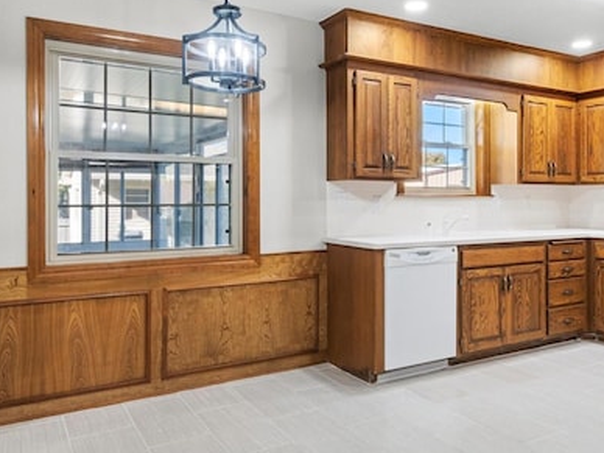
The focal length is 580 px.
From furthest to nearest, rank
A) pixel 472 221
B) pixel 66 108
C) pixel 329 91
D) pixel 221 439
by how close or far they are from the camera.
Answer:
1. pixel 472 221
2. pixel 329 91
3. pixel 66 108
4. pixel 221 439

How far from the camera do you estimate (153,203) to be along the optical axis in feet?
12.8

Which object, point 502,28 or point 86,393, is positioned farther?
point 502,28

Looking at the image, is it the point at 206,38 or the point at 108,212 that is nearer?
the point at 206,38

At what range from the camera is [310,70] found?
4260mm

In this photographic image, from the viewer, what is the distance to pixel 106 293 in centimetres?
362

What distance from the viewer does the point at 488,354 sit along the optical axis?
172 inches

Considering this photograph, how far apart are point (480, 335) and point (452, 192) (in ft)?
4.40

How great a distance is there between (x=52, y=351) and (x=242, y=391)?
1.15 meters

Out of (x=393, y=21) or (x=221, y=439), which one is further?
(x=393, y=21)

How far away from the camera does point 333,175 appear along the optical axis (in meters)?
4.26

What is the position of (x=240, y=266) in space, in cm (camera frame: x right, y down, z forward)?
(-41, 27, 404)

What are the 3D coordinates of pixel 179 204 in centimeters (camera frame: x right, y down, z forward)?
(-82, -15, 400)

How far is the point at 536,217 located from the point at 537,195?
0.21 m

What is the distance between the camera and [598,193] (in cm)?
542

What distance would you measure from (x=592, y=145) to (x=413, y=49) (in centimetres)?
213

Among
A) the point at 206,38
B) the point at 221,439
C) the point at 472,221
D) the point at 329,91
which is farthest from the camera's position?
the point at 472,221

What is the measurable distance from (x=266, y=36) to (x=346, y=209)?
4.62 ft

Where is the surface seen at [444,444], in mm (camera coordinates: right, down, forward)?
(715, 1083, 2912)

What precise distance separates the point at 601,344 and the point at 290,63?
3.39m

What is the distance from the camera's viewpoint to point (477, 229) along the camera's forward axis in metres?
5.07

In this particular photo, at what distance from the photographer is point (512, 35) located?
4.48 metres

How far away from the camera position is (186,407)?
11.7ft
